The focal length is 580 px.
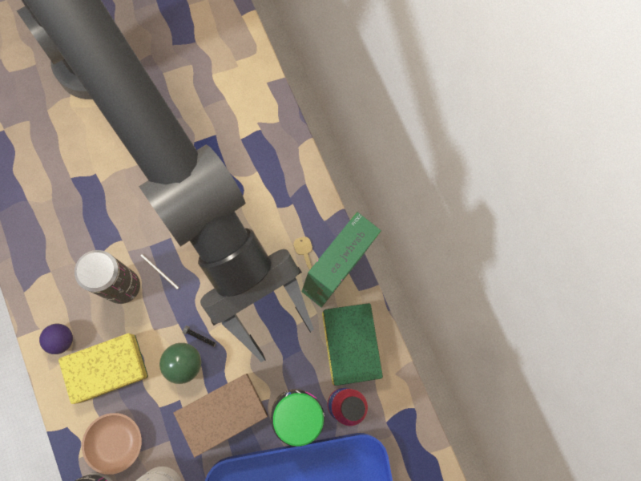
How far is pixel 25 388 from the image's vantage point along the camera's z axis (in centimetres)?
146.4

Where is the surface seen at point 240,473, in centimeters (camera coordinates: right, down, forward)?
(-11.1, 32.3, 79.9)

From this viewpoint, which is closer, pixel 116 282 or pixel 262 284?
pixel 262 284

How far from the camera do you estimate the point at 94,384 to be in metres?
0.781

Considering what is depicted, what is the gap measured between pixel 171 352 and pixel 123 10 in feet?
1.876

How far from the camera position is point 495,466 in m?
1.428

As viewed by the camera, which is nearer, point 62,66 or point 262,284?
point 262,284

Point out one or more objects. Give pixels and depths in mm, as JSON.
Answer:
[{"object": "can", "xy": [106, 276], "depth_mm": 716}, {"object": "jar", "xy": [297, 418], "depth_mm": 708}, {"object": "sponge", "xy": [352, 344], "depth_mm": 825}]

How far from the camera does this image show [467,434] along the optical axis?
1.526 metres

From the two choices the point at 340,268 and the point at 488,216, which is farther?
the point at 488,216

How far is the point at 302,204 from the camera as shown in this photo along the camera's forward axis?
89.8 centimetres

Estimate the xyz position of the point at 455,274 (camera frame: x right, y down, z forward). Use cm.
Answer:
(28.0, 7.1, 119.4)

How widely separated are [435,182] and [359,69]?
13.46 inches

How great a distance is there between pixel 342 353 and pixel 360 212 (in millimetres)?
861

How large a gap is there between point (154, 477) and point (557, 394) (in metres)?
0.652

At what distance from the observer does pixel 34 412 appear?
1453 millimetres

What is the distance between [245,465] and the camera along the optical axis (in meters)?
0.802

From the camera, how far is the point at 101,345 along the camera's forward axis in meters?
0.794
